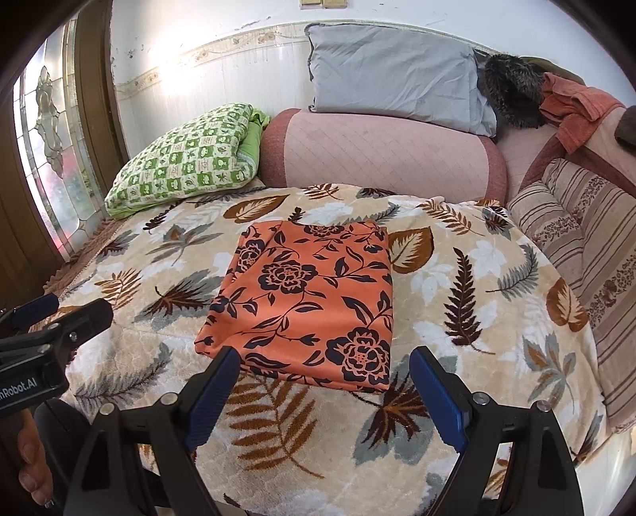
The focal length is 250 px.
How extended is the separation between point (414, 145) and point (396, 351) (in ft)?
1.978

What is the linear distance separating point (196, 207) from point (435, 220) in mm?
628

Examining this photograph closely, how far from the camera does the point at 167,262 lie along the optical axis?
1.449 feet

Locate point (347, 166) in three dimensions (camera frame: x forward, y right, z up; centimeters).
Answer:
(65.2, 7.3, 32.6)

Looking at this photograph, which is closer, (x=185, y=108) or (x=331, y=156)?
(x=331, y=156)

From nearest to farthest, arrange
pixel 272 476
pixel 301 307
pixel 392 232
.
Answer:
pixel 272 476 < pixel 301 307 < pixel 392 232

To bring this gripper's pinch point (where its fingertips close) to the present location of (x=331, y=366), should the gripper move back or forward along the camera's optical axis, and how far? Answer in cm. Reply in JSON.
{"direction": "forward", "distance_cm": 12.0}

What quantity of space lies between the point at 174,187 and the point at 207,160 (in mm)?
125

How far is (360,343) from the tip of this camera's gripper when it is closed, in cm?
15.0

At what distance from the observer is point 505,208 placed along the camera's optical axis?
61.1cm

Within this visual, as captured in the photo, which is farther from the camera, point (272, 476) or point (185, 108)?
point (185, 108)

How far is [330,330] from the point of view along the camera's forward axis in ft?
0.929

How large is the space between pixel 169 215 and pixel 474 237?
0.795 m

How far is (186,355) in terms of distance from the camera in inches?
11.60

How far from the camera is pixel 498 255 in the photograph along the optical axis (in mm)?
440

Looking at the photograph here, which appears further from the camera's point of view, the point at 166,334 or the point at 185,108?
the point at 185,108

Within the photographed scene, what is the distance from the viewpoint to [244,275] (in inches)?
13.55

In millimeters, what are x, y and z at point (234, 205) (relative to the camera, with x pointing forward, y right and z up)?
(599, -230, 194)

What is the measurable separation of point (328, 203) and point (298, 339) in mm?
414

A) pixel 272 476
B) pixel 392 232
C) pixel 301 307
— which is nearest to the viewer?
pixel 272 476

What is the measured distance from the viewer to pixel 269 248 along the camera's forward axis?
1.257 ft

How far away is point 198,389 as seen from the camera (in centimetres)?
7.8

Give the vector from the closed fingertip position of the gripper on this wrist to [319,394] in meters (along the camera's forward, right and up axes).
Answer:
(0.135, -0.004, -0.100)

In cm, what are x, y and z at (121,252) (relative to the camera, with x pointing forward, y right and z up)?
(48.1, -52.8, 6.9)

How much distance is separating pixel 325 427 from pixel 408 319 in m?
0.199

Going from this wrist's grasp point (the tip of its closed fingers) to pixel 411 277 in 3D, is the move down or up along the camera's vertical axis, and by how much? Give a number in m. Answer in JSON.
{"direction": "up", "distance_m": 0.038}

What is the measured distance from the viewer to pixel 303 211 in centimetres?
57.0
